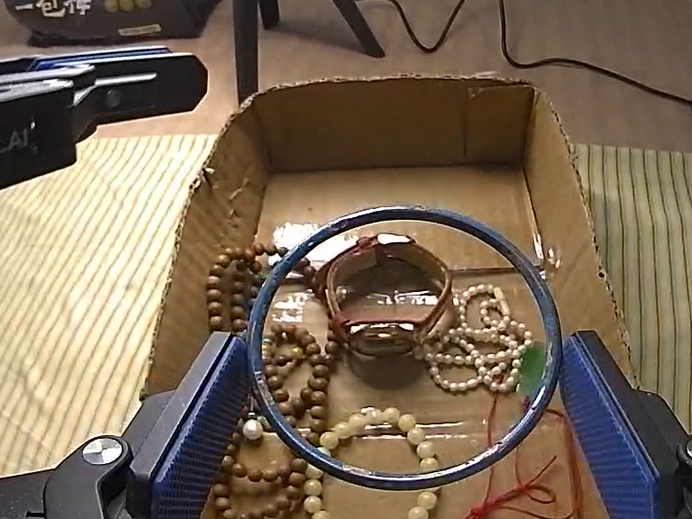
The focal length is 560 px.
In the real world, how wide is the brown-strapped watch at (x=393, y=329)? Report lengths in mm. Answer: It's about 57 mm across.
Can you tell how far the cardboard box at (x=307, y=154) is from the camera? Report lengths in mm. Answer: That's 320 mm.
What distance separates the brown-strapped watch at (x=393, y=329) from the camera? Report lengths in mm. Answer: Estimated at 234 mm.
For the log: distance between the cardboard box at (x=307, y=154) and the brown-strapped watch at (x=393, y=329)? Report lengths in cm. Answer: Roughly 12.9 cm.
